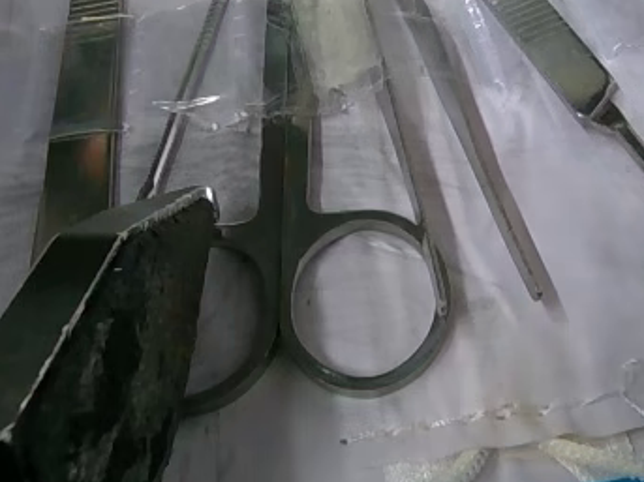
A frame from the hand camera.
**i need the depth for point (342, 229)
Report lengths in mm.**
It's about 104 mm away.

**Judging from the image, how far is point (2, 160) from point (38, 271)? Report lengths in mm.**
Close to 48 mm.

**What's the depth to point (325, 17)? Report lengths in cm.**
The camera is 12.7 cm from point (325, 17).

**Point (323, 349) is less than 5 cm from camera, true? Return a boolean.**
false

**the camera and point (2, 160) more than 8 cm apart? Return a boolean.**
true

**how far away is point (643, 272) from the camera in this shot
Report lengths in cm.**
It's 9.4 cm away.

